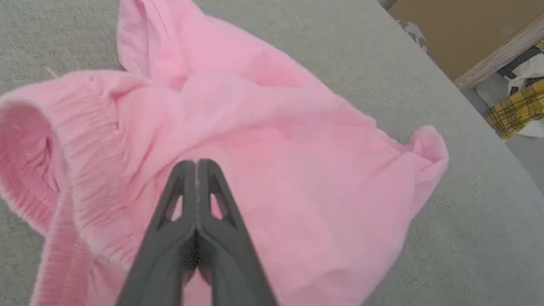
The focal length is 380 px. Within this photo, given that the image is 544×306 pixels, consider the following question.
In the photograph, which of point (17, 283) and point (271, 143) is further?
point (271, 143)

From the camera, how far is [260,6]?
358 mm

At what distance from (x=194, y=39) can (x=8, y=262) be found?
0.14 m

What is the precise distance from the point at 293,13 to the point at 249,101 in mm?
252

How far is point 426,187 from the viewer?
264mm

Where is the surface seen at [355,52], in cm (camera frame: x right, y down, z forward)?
(8.7, -10.6, 40.7)

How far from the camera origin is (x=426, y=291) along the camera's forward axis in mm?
280

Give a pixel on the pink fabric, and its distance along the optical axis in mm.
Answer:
[273,141], 182 mm

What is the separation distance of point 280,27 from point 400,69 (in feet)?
0.53

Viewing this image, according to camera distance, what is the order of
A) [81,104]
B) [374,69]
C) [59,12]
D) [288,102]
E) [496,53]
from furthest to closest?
[496,53], [374,69], [59,12], [288,102], [81,104]

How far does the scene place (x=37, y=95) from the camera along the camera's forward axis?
105mm

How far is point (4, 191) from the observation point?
0.13 m

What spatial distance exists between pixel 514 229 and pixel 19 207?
0.41 m

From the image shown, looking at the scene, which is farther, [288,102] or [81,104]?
[288,102]

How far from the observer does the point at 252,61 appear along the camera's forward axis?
0.22 m

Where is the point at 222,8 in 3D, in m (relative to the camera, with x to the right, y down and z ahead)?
(-0.043, -0.128, 0.321)

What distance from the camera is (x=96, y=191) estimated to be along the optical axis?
4.41 inches

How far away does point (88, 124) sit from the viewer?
111mm
